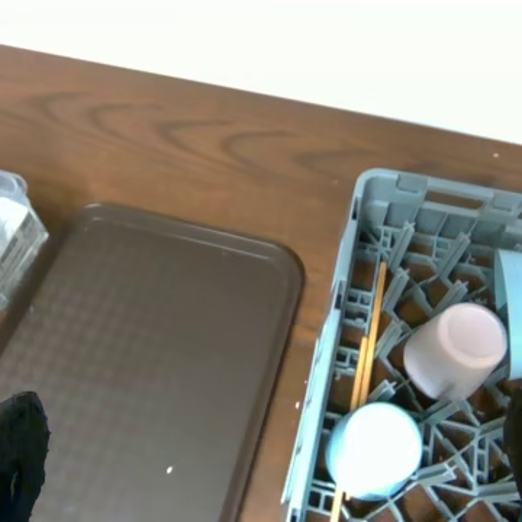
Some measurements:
the pink cup end-to-end length - 95 mm
less depth (the pink cup vs the chopstick located at (366, 348)) - The pink cup
the pink cup located at (457, 347) distance from the chopstick located at (366, 348) - 106 mm
